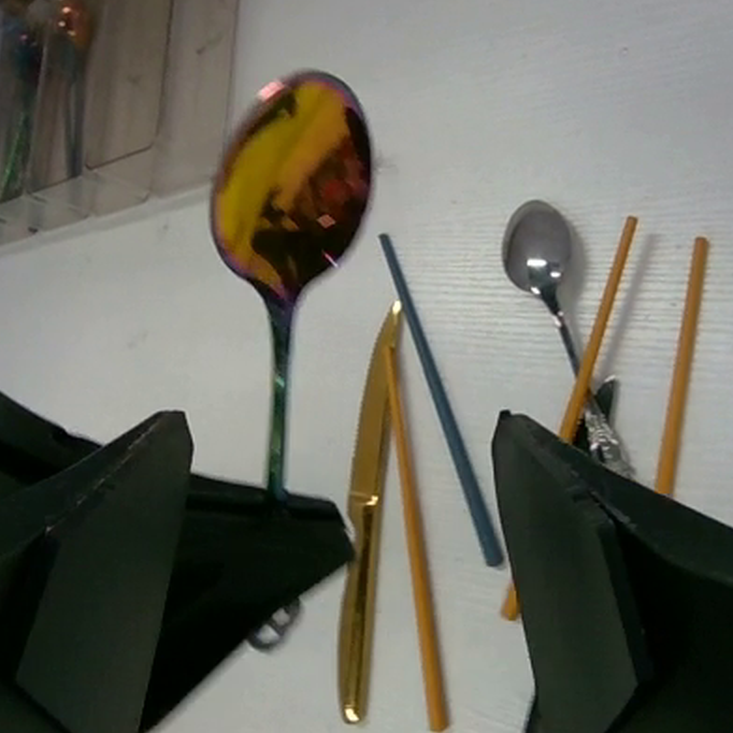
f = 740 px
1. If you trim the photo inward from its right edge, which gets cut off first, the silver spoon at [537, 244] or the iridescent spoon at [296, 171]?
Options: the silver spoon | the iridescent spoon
the silver spoon
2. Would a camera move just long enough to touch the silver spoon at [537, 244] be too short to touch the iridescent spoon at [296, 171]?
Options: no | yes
no
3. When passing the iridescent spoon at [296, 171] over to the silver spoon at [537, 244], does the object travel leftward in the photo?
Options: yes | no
no
